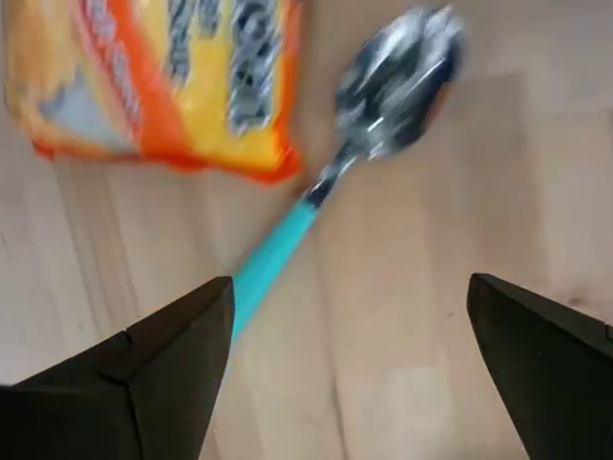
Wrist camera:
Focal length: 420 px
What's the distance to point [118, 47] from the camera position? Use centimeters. 14cm
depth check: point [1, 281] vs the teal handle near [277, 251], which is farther point [1, 281]
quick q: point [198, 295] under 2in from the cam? no
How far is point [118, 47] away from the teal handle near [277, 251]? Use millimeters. 92mm
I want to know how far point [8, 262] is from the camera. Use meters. 0.21m
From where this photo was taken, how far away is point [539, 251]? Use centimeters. 16cm
